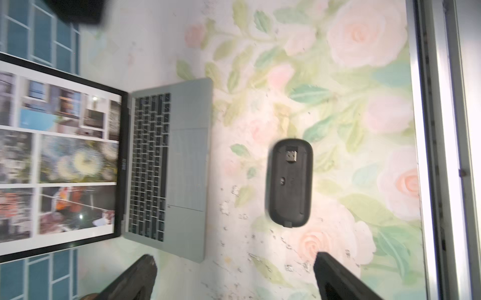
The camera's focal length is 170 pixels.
- the wireless mouse receiver aperture needed: 6 centimetres
